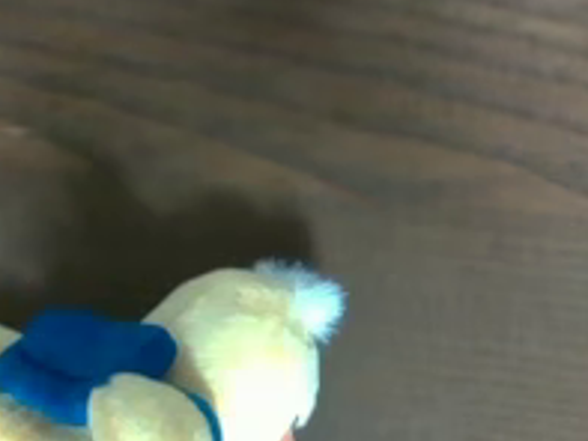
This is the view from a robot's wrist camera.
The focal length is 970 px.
Question: Range to the point at column 383, row 427?
1: 79 mm 2: 540 mm 3: 284 mm 4: 150 mm
Answer: 3

Question: Estimate the distance between the camera and the point at column 496, row 117.
1: 143 mm 2: 307 mm
Answer: 2

Question: How far off is the point at column 368, row 433 from whoever took this picture?
1: 132 mm 2: 283 mm 3: 61 mm 4: 29 mm
Answer: 2

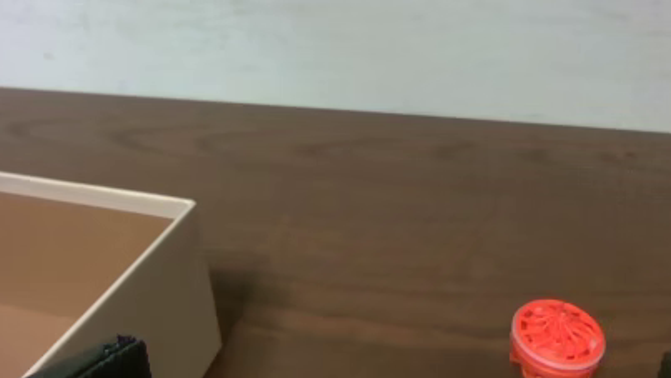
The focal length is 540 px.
Question: Range to the point at column 60, row 305?
1: 200 mm 2: 344 mm 3: 117 mm
Answer: 2

Question: Estimate the distance between the camera and the point at column 473, row 109.
1: 588 mm 2: 130 mm 3: 1250 mm 4: 277 mm
Answer: 1

Question: How far off is the point at column 362, row 34 from whoever took this picture?
1: 293 mm 2: 564 mm
Answer: 2

